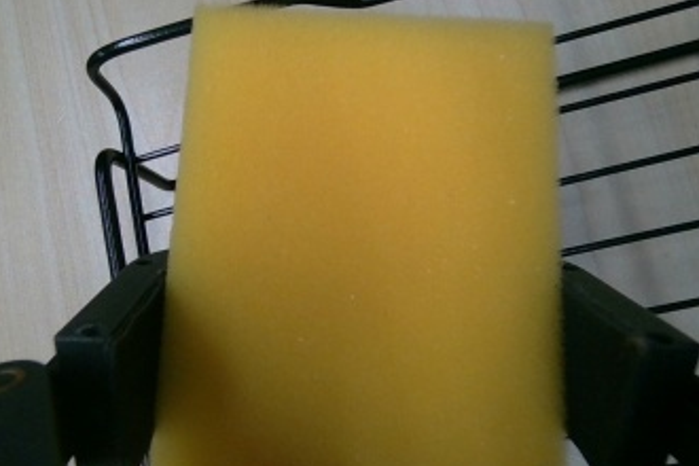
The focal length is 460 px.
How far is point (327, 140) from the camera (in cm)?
7.7
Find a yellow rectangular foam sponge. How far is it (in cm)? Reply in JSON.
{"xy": [367, 253], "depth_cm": 7.4}
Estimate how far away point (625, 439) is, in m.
0.07
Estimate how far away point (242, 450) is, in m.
0.07
